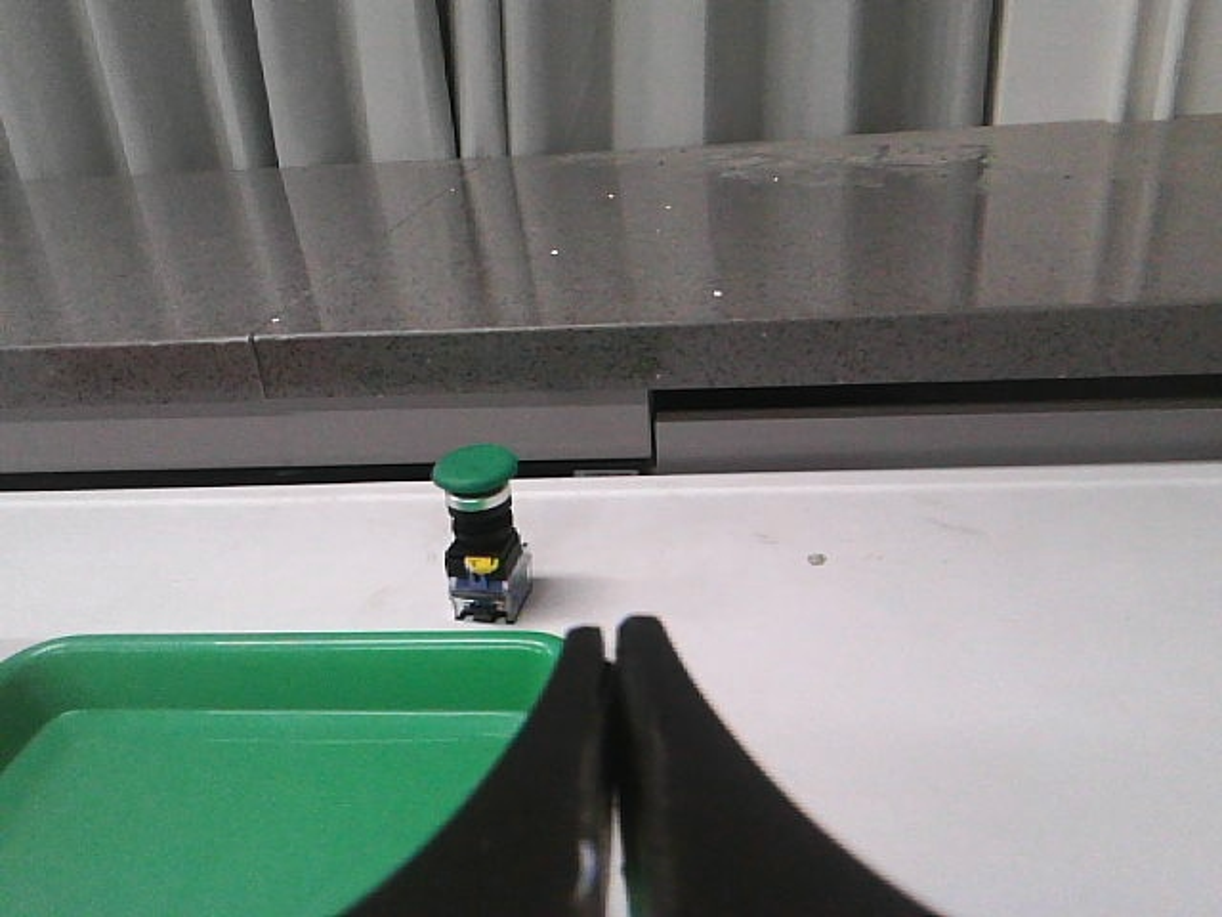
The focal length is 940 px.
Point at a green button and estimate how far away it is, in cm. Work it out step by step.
Location: (472, 469)
Opposite edges: (434, 469), (516, 469)
Size in the image = 516 - 434 = 82 px
True size ≈ 3.7 cm
Distance = focal length × true size / size in the image = 940 × 3.7 / 82 = 42.4 cm
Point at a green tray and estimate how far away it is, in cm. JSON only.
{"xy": [188, 774], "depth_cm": 36.6}
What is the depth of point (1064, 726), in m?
0.36
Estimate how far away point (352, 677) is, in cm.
39.0
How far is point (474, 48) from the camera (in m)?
0.96
